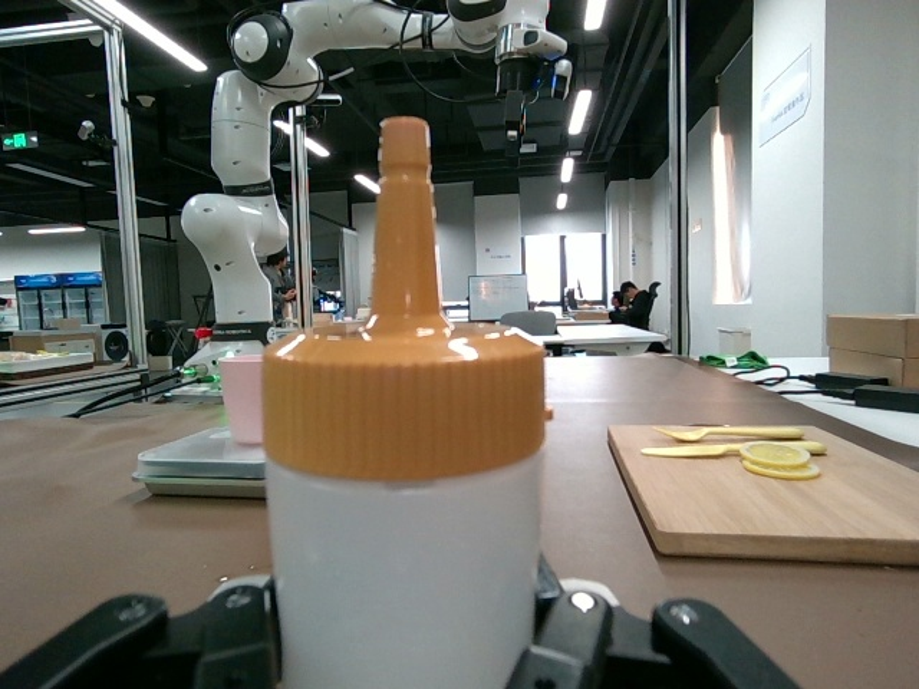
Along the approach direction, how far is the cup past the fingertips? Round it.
14in
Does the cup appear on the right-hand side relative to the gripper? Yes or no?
no
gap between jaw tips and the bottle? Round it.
4in
